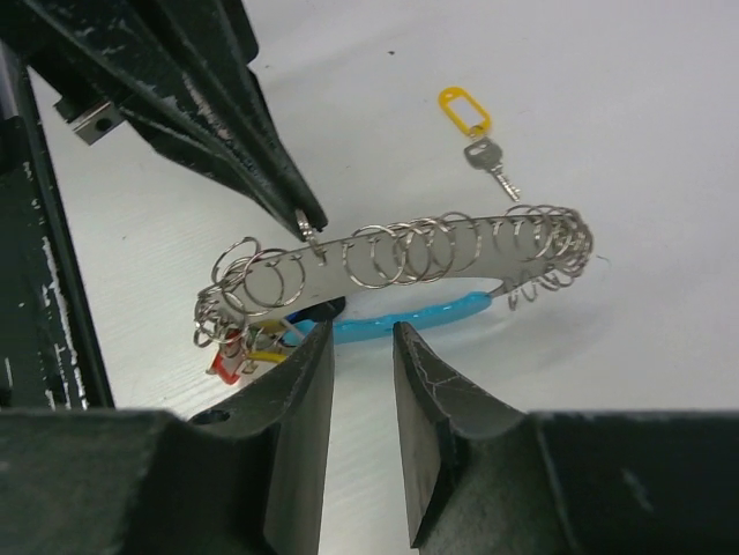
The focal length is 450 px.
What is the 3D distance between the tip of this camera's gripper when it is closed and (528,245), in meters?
0.075

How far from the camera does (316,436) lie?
0.101 metres

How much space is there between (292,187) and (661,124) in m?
0.300

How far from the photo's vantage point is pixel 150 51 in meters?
0.122

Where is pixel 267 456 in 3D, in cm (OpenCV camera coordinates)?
(-1.2, 2.1, 5.4)

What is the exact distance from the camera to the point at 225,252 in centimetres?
27.6

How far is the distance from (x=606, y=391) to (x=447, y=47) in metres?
0.273

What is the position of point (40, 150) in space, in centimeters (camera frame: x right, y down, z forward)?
(-24.3, -9.5, 33.0)

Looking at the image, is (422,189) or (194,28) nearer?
(194,28)

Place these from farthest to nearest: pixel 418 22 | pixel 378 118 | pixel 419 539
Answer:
1. pixel 418 22
2. pixel 378 118
3. pixel 419 539

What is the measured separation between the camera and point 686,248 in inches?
11.13

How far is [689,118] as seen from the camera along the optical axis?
31.8 cm

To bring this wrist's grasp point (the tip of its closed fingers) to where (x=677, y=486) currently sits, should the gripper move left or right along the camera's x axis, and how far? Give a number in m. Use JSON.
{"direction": "right", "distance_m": 0.023}

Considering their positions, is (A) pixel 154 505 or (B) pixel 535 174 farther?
(B) pixel 535 174

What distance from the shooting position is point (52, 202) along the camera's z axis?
1.024ft

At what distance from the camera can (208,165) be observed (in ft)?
0.564

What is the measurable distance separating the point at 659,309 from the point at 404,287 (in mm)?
154

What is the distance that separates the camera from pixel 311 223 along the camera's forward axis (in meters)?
0.154

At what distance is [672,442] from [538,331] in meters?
0.248

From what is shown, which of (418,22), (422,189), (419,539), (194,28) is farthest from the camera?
(418,22)

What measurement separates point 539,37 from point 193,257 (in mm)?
310

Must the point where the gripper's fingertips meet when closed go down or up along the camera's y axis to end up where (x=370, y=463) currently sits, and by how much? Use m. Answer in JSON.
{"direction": "down", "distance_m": 0.083}

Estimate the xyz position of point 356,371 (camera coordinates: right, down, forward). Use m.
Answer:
(-0.008, 0.054, 0.262)

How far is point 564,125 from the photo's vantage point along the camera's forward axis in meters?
0.320

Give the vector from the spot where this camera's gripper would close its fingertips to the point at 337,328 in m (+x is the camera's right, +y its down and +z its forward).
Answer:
(-0.016, 0.011, 0.106)

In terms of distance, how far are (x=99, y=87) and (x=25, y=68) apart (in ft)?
1.003
